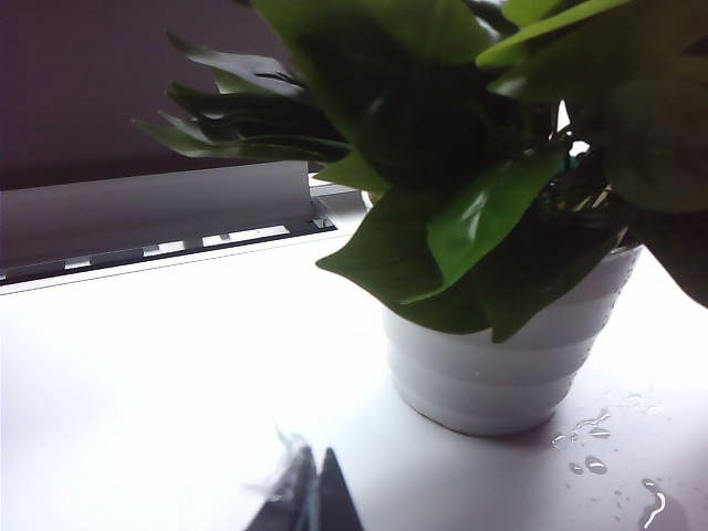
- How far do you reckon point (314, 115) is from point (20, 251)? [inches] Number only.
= 18.1
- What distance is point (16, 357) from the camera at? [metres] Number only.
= 0.366
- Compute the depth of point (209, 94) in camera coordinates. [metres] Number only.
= 0.188
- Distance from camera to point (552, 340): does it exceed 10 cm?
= yes
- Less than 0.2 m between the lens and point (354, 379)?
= no
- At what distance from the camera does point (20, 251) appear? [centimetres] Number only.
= 50.7
